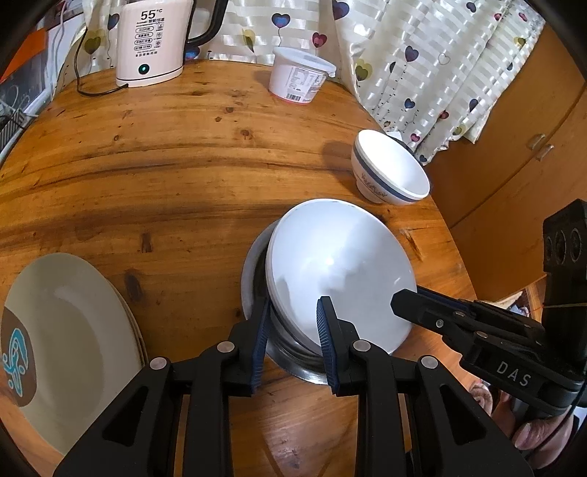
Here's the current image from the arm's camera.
Q1. Quick one: the surface at (152, 258) nearer the lens than the surface at (170, 108)? Yes or no?
A1. Yes

Q2. Determine whether the surface at (385, 242) is located at a distance greater than 0.07 m from the camera. Yes or no?
A2. Yes

Q3. The surface at (301, 349) and the surface at (203, 292): which of them is farther from the lens?
A3. surface at (203, 292)

